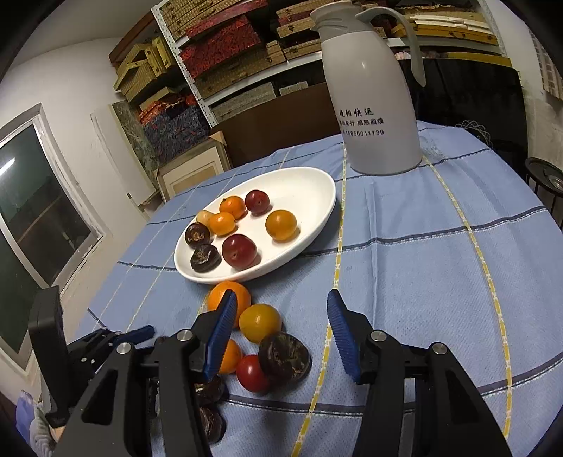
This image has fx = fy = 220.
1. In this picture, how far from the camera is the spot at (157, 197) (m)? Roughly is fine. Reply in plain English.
That's 1.43 meters.
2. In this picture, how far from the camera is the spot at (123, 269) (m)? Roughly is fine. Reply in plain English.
That's 0.44 meters.
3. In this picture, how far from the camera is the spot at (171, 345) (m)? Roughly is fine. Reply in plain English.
That's 0.07 meters.
